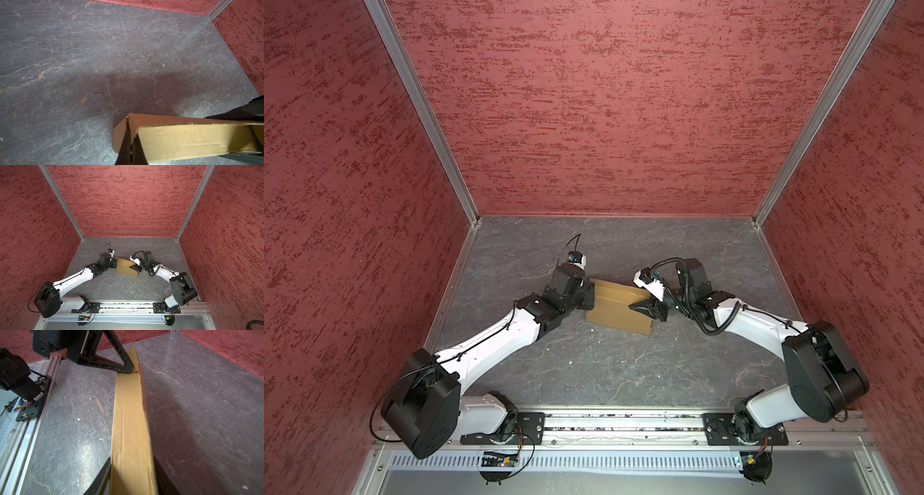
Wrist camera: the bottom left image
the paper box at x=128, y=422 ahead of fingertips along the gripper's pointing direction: 1.0 inches.
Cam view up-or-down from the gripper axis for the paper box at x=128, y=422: Up.
